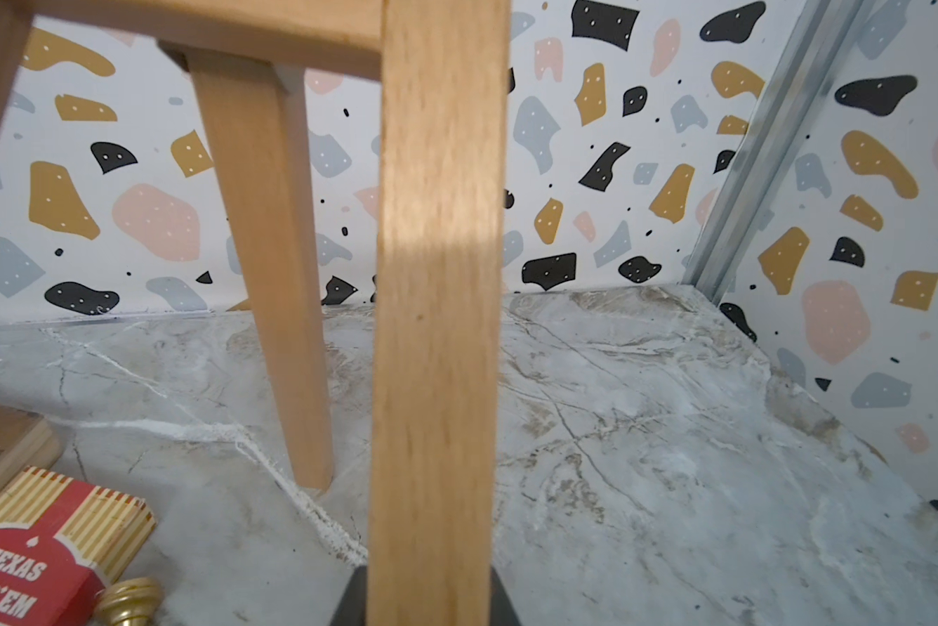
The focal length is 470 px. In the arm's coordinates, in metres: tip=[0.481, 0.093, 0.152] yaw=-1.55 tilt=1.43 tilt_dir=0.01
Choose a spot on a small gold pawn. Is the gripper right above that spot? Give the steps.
Small gold pawn: pixel (127, 603)
Where the gripper would land: (427, 591)
Offset right in the picture ≈ -0.116 m
Offset up in the picture ≈ 0.046 m (as if seen from straight overhead; perspective puts the point's pixel below the landing spot)
Picture right, in the arm's axes = (cos(yaw), sin(yaw)) = (cos(-1.55), sin(-1.55)) = (0.021, -1.000)
Picture up, in the arm's axes = (-sin(yaw), cos(yaw)) = (1.000, 0.021)
Move = offset right × picture right + offset up × picture up = -0.116 × (0.021, -1.000) + 0.046 × (1.000, 0.021) = (0.044, 0.117) m
Goal = tip + move = (0.481, 0.093) + (0.044, 0.117) = (0.525, 0.210) m
Length of the move = √(0.044² + 0.117²) = 0.125 m
Lined up (within 0.02 m)? 0.125 ≥ 0.02, so no
